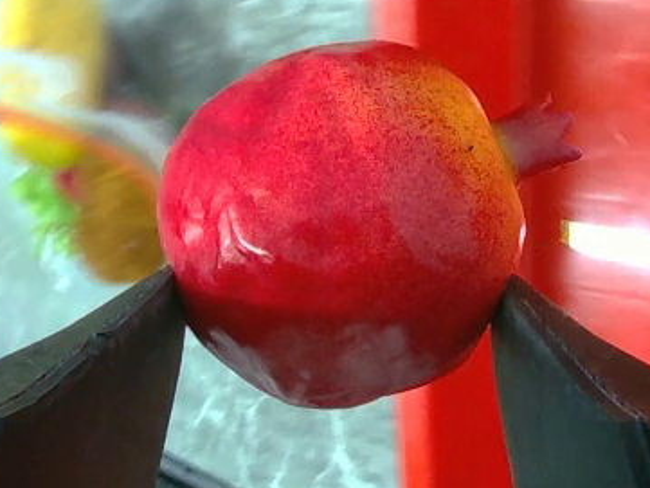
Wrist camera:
### Would you say pixel (195,281) is behind pixel (566,238), depth-wise, from the camera's view? Yes or no?
No

### How far are pixel (195,281) and pixel (566,238) from each other?
19.5 cm

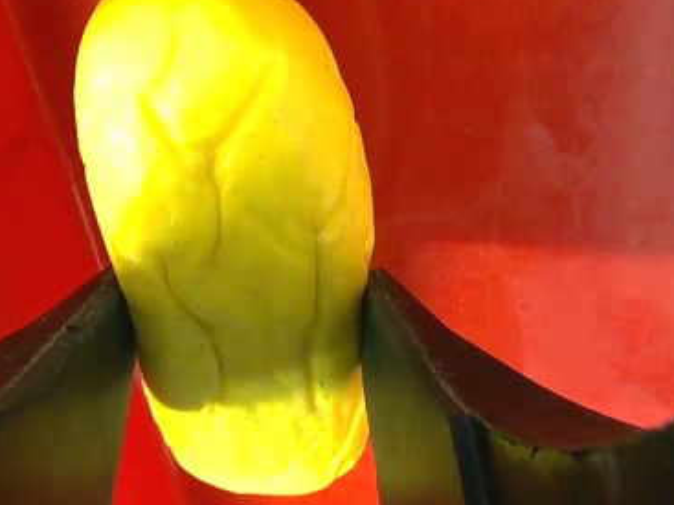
### Would you say pixel (485,307) is behind pixel (322,403), depth-wise, from the camera's view? Yes or no?
Yes

### How far are pixel (485,307) and pixel (164,10) from each other?
10.6 cm

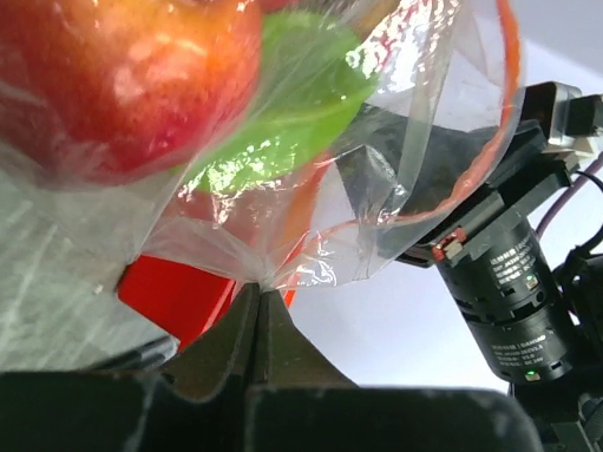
### Would you say pixel (561,50) is behind pixel (571,391), depth-wise, from the camera's view? Yes or no?
Yes

### How far are pixel (378,352) and pixel (80,364) from each other?
53.8 cm

